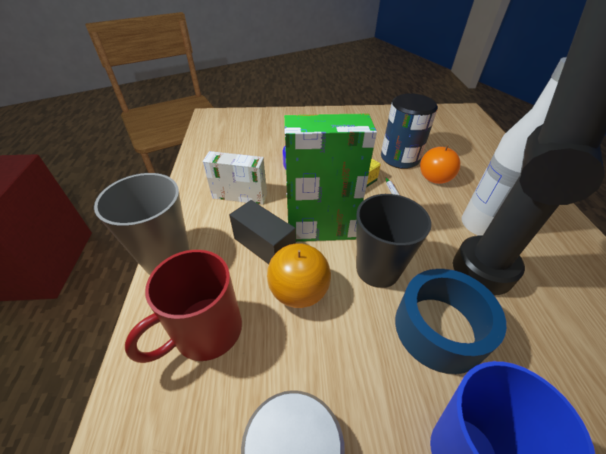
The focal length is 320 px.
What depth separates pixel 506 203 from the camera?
340 millimetres

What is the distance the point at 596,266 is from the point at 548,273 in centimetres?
7.3

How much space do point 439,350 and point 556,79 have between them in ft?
0.99

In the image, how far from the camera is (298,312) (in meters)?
0.38

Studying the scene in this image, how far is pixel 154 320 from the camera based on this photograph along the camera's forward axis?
0.29m

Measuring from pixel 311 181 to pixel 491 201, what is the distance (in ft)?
0.81

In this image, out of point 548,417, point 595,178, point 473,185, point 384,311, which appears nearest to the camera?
point 548,417

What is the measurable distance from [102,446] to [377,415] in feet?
0.83

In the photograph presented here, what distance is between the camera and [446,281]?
0.36 metres

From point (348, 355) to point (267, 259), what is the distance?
15.7 cm

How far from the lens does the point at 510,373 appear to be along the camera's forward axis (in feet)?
0.79

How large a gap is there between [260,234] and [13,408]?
1.33 meters

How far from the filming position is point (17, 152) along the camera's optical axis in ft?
7.15

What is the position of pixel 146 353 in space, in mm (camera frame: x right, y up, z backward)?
(-150, -122, -307)

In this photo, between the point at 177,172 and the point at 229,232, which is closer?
the point at 229,232

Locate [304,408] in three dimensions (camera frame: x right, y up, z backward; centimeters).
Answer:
(0.2, -15.8, -27.8)

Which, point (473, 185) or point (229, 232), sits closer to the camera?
point (229, 232)

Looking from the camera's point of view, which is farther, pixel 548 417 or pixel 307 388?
pixel 307 388

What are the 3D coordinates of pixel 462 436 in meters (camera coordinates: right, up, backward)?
(0.105, -0.138, -0.210)

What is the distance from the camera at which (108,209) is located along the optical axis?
365 millimetres

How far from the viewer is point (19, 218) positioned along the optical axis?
1.22 metres

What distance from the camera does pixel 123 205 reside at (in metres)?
0.39

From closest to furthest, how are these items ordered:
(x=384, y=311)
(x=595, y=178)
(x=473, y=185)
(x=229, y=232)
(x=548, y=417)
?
(x=548, y=417)
(x=595, y=178)
(x=384, y=311)
(x=229, y=232)
(x=473, y=185)
